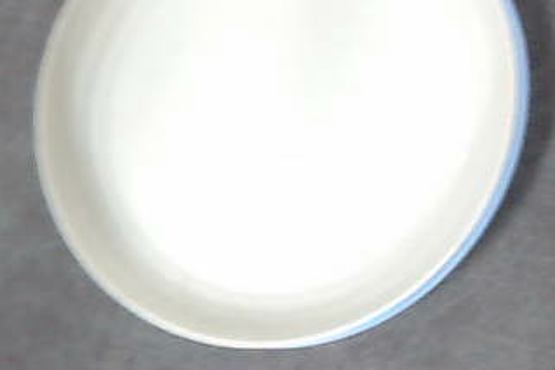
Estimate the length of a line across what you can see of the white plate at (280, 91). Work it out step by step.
Physical span ~ 22.3 cm
Opposite edges: (35, 106), (526, 106)
Apparent span = 526 - 35 = 491 px
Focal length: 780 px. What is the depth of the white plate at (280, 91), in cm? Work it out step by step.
Depth = focal length * physical span / apparent span = 780 * 22.3 / 491 = 35.4 cm
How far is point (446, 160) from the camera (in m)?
0.322
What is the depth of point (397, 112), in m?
0.332
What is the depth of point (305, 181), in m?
0.340
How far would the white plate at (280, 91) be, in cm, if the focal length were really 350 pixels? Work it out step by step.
Depth = focal length * physical span / apparent span = 350 * 22.3 / 491 = 15.9 cm
